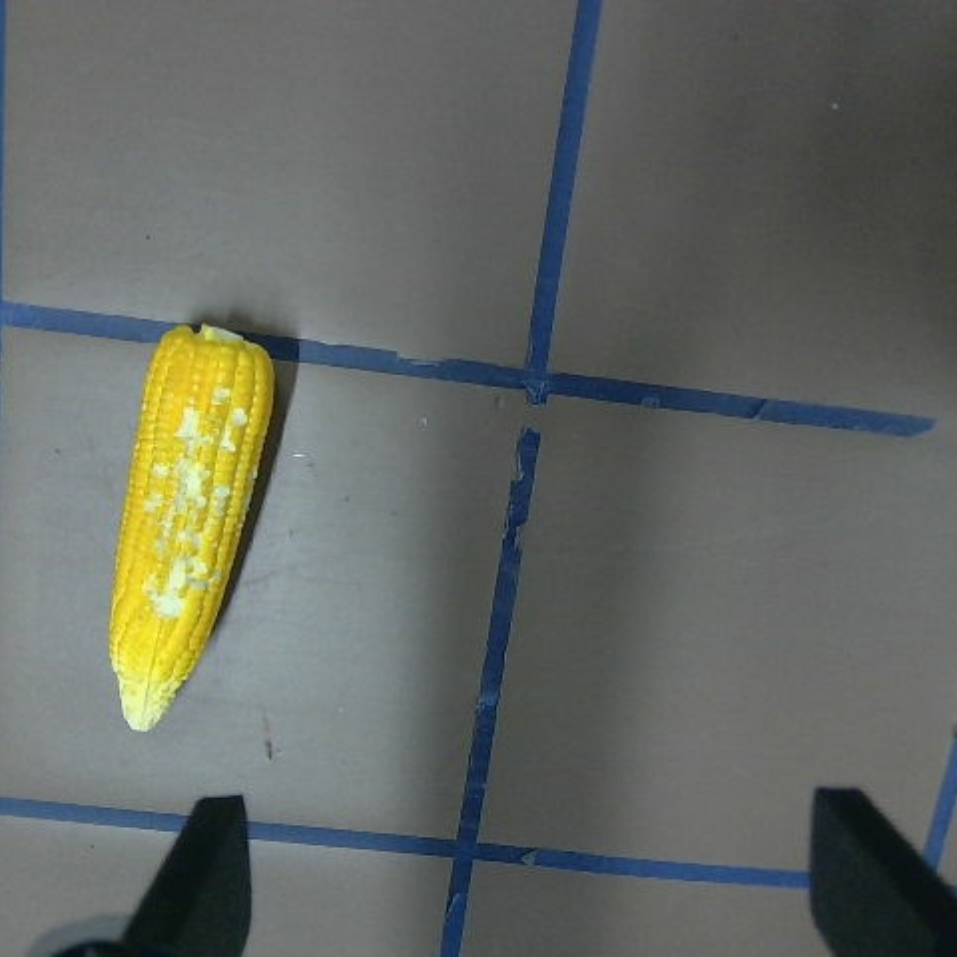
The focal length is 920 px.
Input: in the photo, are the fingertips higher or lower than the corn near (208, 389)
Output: lower
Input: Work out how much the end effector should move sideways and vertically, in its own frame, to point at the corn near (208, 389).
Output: left: 10.8 centimetres and up: 7.0 centimetres
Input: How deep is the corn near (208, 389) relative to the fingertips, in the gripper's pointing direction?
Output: around 20.7 centimetres
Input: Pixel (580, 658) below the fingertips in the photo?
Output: no
